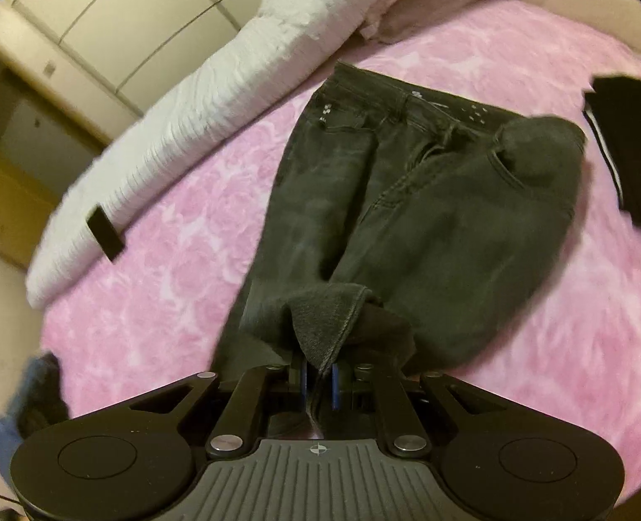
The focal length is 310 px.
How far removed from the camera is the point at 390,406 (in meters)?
0.067

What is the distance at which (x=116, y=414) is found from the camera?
0.179 feet

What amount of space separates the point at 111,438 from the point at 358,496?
5.0 cm

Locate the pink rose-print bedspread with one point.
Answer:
[566,337]

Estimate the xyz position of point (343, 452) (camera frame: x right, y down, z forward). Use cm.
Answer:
(0.5, 3.7, 5.2)

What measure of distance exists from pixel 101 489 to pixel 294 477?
1.44 inches

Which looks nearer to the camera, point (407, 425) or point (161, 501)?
point (161, 501)

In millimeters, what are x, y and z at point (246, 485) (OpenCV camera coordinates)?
(-12, 38, 41)

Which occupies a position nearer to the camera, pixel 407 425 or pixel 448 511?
pixel 448 511

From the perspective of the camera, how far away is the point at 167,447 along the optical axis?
47mm

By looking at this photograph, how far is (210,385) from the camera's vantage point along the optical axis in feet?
0.251

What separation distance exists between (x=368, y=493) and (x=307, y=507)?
11 mm

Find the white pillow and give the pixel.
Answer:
(202, 126)

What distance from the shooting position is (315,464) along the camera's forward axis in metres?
0.048

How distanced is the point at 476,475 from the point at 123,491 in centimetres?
6.5

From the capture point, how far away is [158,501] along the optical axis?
0.114ft

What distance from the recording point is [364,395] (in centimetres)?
8.0

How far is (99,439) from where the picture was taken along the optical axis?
0.043 meters
